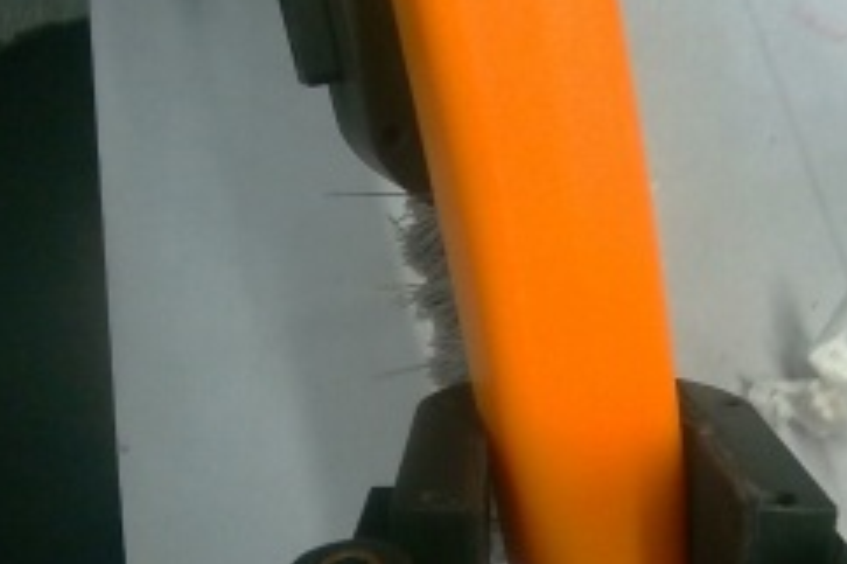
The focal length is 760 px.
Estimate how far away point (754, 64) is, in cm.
23.3
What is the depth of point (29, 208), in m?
0.237
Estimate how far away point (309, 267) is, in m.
0.210
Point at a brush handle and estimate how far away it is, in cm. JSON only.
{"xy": [512, 43], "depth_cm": 7.9}
